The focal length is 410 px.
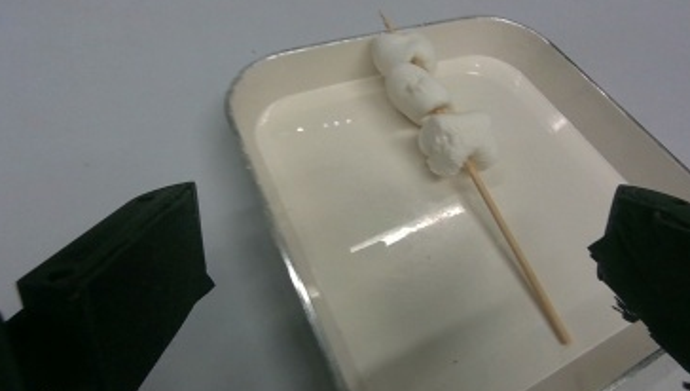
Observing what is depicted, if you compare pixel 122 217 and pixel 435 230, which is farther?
pixel 435 230

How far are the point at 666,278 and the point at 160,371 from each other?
121 mm

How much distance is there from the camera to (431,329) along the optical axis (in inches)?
4.98

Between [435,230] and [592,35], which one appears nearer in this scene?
[435,230]

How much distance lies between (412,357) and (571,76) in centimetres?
14.2

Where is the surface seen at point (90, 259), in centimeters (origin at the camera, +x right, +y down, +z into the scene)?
(-3.8, 0.9, 6.3)

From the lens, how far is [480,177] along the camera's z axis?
0.157m

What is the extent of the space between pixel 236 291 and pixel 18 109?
116 millimetres

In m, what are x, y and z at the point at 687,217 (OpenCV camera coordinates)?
(0.058, 0.004, 0.066)

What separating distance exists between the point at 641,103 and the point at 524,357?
153 mm

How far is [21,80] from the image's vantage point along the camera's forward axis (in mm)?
170

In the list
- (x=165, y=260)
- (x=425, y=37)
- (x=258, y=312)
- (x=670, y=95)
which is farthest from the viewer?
(x=670, y=95)

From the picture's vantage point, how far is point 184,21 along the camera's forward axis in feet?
0.657

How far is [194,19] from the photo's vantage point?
0.202m

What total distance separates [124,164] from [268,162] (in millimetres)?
52

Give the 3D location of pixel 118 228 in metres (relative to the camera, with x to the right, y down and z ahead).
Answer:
(-0.038, 0.006, 0.071)

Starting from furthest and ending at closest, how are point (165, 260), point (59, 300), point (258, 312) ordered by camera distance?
point (258, 312)
point (165, 260)
point (59, 300)

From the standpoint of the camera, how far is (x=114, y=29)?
0.193 m

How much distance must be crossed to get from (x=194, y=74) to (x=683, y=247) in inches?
7.03

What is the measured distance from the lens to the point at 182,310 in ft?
0.284

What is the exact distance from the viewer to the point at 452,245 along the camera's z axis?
0.469 ft

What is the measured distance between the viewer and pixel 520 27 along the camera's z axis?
0.191m

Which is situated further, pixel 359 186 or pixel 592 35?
pixel 592 35
